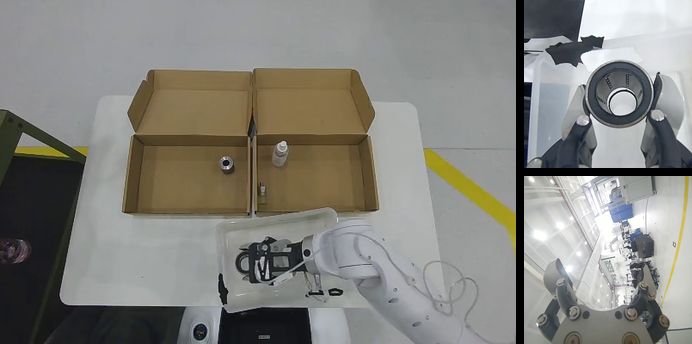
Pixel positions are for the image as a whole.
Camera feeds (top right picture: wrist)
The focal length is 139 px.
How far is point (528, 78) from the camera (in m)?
0.524
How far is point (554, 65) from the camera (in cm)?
17.5
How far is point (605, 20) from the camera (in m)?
0.274
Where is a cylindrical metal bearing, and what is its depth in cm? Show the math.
Pixel: (618, 67)
Edges: (585, 94), (653, 94)
Apparent span = 653 - 585 = 68 px
Actual span ~ 5.0 cm
Distance from the camera = focal length * actual span / apparent span = 139 * 5.0 / 68 = 10.2 cm
